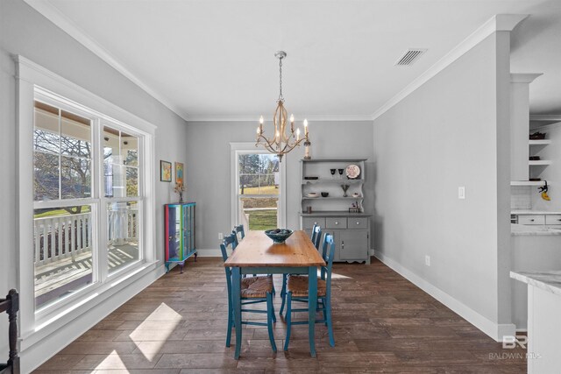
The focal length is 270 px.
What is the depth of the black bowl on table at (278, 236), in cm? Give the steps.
Endpoints: (264, 233), (292, 233)
Physical size ≈ 29.3 cm
Size in pixels = 292 - 264 = 28 px
Depth = focal length × physical size / size in pixels = 270 × 29.3 / 28 = 282.5 cm
